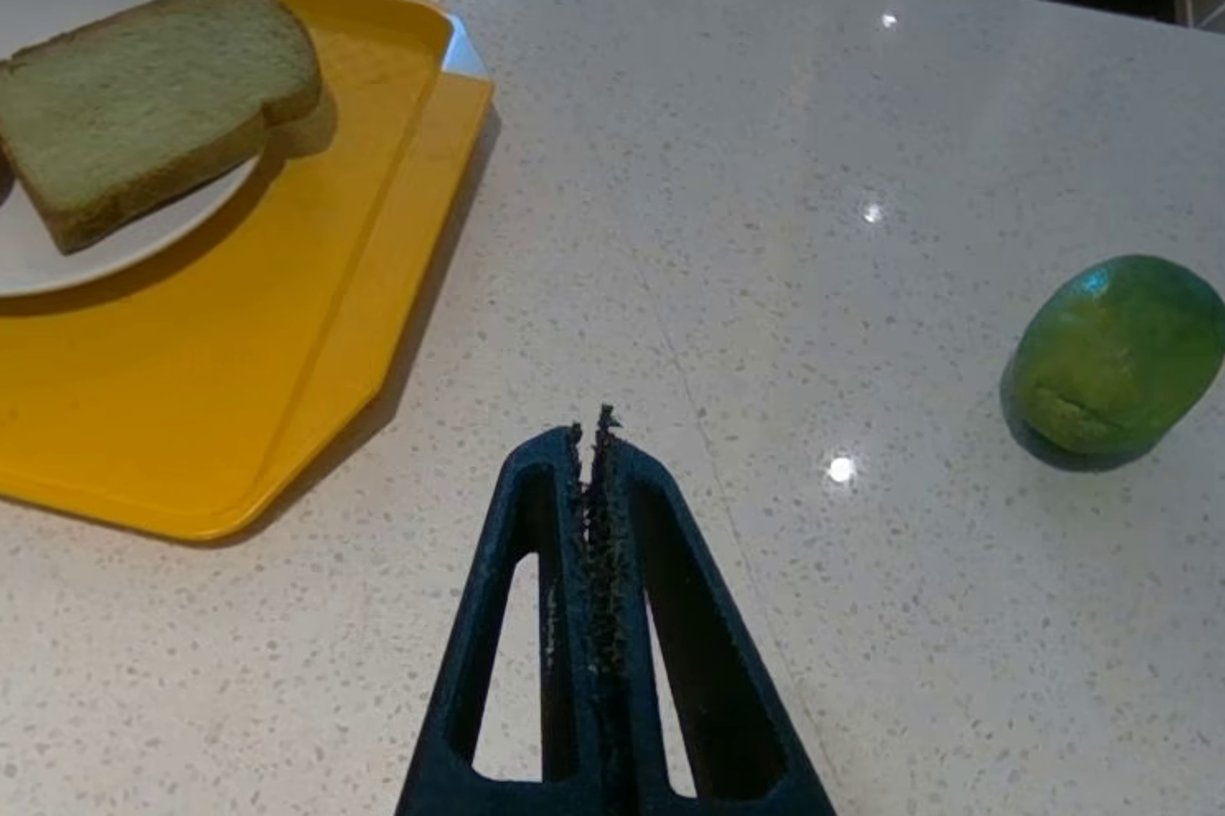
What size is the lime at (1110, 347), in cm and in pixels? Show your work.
Physical size ≈ 5.8 cm
Opposite edges: (1056, 292), (1181, 418)
Apparent size = √((1181 - 1056)² + (418 - 292)²) = 177 px
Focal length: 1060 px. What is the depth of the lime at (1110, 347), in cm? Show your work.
Depth = focal length × physical size / apparent size = 1060 × 5.8 / 177 = 34.7 cm
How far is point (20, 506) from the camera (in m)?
0.36
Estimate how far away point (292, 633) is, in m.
0.33
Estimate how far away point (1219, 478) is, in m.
0.39
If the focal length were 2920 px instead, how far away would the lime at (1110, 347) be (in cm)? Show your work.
Depth = focal length × physical size / apparent size = 2920 × 5.8 / 177 = 95.7 cm
